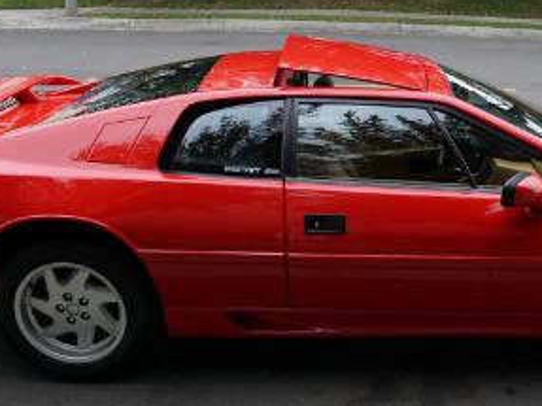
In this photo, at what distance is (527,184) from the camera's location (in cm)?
357

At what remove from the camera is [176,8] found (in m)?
22.6

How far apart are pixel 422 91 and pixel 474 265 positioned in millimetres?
856

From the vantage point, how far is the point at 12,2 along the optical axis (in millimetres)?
23244

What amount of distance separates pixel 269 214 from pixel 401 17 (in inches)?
688

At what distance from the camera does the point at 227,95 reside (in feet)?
13.0

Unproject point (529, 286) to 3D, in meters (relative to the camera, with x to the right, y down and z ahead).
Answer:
(1.20, 0.38, 3.79)

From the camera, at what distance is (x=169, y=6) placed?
22817 mm

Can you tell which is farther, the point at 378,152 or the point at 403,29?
the point at 403,29

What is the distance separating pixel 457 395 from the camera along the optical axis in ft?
13.0

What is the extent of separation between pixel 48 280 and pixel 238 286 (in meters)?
0.89

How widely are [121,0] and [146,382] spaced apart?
20510mm

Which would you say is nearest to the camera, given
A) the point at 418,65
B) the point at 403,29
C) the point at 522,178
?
the point at 522,178

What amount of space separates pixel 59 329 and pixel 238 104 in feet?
4.48

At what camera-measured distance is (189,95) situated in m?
4.02

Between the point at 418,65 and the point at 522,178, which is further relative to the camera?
the point at 418,65

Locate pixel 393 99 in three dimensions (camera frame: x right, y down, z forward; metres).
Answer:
(0.57, -0.48, 3.91)

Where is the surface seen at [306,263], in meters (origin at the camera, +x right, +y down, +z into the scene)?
(0.16, 0.27, 3.81)

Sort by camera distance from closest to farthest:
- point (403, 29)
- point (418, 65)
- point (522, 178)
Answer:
point (522, 178) → point (418, 65) → point (403, 29)

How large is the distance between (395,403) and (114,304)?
1418mm

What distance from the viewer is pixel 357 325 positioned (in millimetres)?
3961

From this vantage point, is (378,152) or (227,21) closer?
(378,152)

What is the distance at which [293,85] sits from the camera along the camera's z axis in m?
4.03
